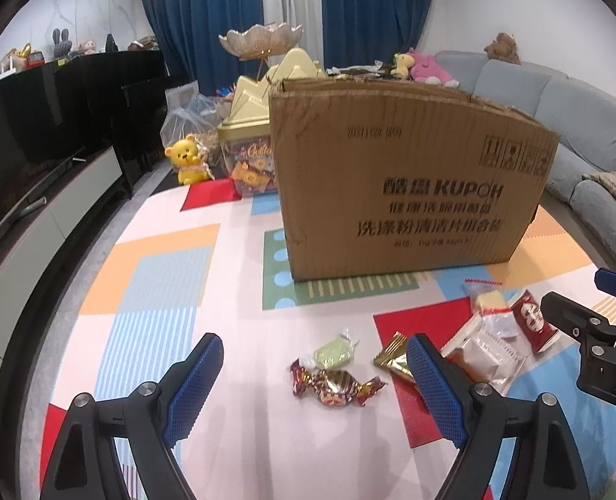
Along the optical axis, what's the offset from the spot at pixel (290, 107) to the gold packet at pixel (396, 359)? by 2.6 cm
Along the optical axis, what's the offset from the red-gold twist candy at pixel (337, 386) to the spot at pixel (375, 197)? by 2.8 cm
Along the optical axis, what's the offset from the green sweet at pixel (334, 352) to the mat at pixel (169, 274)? by 8.4 cm
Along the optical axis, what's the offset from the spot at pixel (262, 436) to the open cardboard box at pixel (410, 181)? by 2.9 cm
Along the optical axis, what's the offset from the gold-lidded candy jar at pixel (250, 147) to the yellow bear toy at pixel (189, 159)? by 7.8 cm
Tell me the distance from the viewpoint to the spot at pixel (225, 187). About 37.6 cm.
